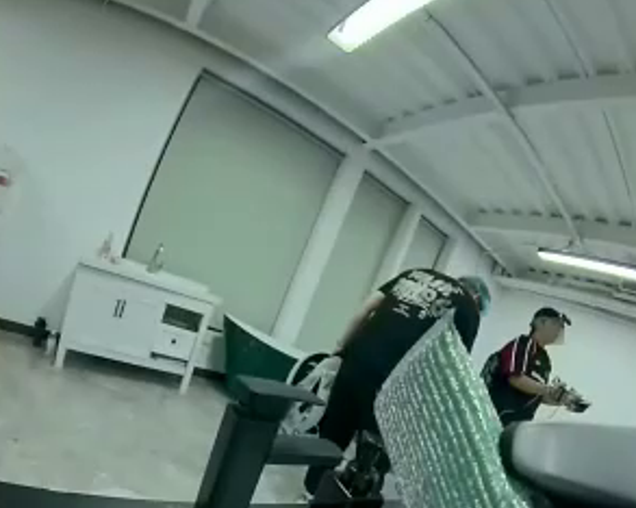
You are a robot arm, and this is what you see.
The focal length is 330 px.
Q: Could you figure out which of the scrubber at column 456, row 443 and point column 443, row 200 is farther away?
A: Point column 443, row 200.
Q: Relative to the camera, is point column 589, row 176 nearer than point column 472, row 261? (Y/N)
A: Y.
Q: What distance separates point column 189, row 409 from the camera in m?
A: About 1.96 m.
